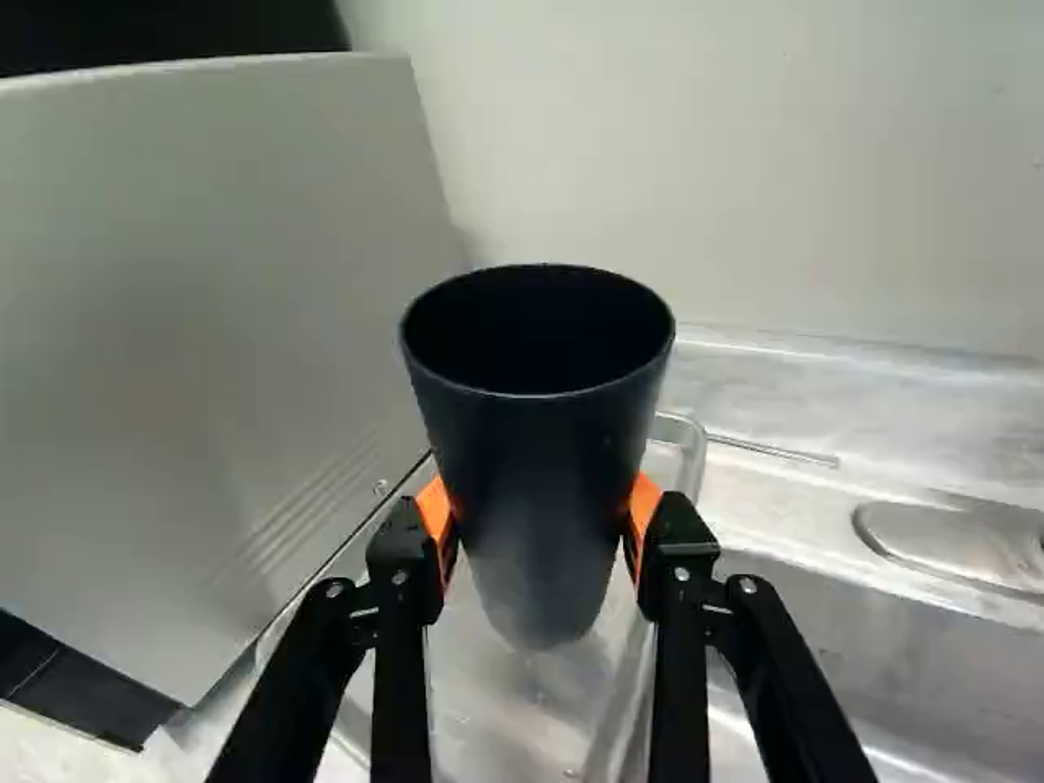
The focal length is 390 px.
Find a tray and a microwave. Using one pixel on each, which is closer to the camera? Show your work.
Tray: pixel (490, 702), depth ≈ 23.4 cm
Microwave: pixel (211, 312), depth ≈ 20.2 cm
Comparison: 20.2 < 23.4
Closer to the camera: microwave
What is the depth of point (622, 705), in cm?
21.8
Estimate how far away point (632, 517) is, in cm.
13.5
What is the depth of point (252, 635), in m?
0.25
